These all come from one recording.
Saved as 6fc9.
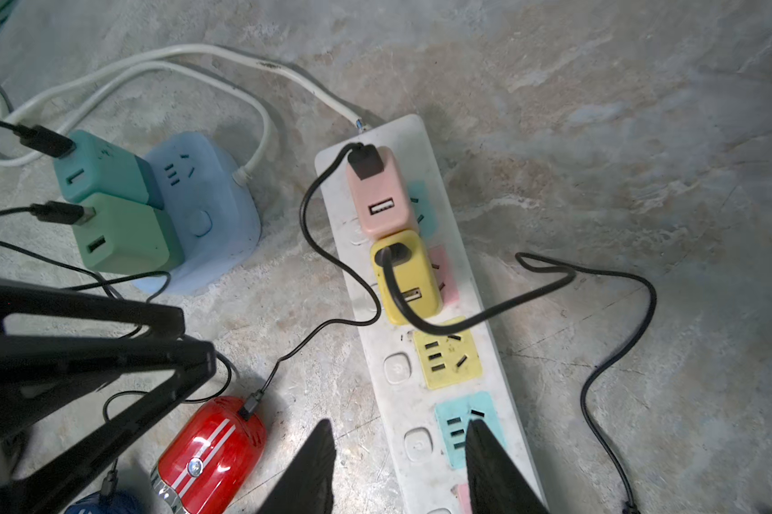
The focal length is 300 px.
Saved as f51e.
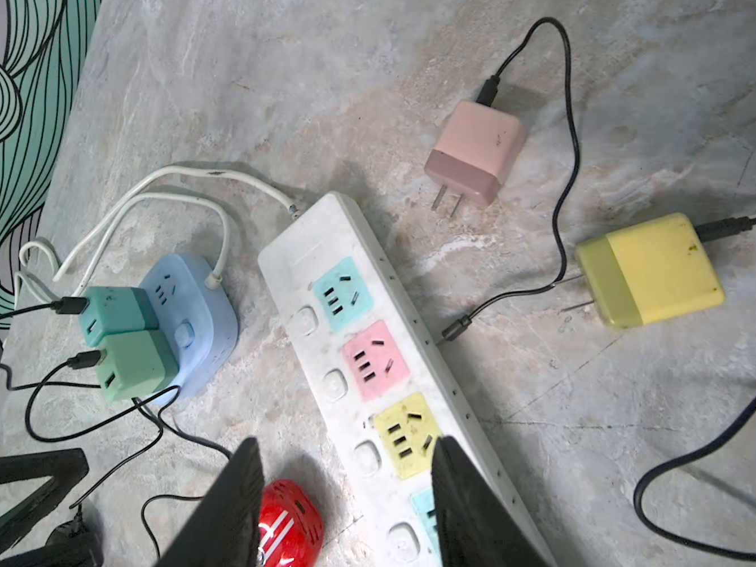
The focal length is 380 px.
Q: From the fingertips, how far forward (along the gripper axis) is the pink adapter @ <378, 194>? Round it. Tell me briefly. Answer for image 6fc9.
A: 8 cm from the fingertips.
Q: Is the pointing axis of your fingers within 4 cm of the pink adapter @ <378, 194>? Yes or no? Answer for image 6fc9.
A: No.
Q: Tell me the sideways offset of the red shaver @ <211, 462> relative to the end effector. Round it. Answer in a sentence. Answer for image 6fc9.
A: I'd say 12 cm to the left.
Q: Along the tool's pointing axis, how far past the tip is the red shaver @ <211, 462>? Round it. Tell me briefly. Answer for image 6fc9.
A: Approximately 6 cm.
